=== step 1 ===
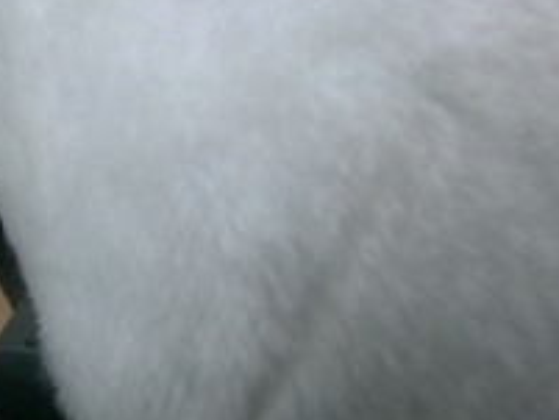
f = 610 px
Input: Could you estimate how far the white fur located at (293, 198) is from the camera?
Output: about 5.1 centimetres
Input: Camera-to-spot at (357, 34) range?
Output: about 5.0 centimetres
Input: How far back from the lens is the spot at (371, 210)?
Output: about 5.0 centimetres
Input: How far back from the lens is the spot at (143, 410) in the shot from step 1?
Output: about 6.0 centimetres
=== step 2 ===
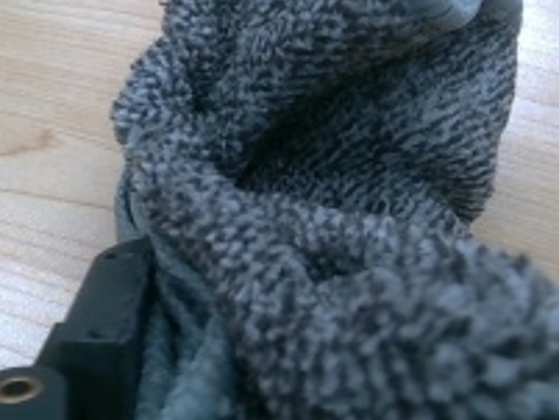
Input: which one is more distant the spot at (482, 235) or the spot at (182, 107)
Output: the spot at (482, 235)
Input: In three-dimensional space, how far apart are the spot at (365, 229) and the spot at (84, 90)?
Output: about 10.6 centimetres
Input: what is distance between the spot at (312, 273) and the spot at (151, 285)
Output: about 2.7 centimetres
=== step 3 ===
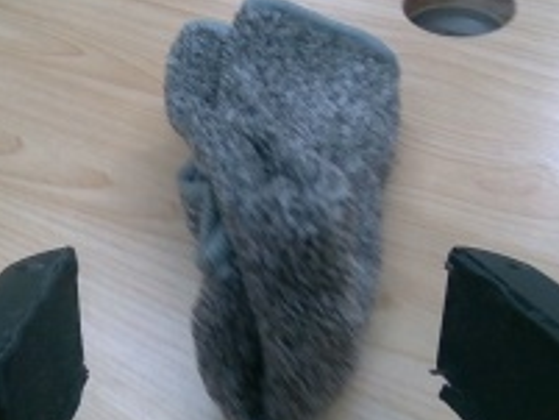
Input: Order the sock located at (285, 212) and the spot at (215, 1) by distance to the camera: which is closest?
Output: the sock located at (285, 212)
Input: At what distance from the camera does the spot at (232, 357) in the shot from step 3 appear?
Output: about 15.0 centimetres
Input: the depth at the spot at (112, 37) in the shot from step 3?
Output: about 30.1 centimetres
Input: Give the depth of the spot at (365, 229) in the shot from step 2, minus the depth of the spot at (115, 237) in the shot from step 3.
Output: -14.2 centimetres
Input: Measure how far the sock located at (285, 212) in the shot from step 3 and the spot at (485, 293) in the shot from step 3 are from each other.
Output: about 6.0 centimetres
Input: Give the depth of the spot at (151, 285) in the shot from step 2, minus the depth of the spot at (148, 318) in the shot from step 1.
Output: 3.0 centimetres
